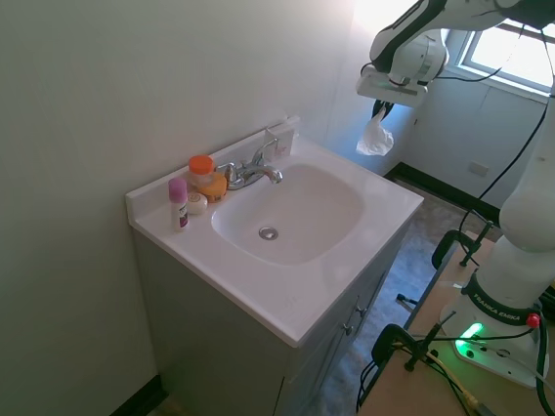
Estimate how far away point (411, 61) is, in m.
0.881
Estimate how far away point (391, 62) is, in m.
0.881
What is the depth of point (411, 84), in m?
1.046
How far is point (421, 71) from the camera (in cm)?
90.2
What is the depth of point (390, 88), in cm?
107.1
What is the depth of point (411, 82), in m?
1.031
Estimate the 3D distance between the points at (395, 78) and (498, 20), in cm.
34.0
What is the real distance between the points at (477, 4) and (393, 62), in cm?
22.4
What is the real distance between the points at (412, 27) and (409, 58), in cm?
10.3
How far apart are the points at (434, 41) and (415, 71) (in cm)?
7.3
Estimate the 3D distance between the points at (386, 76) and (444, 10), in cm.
32.5
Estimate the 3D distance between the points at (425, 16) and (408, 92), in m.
0.345
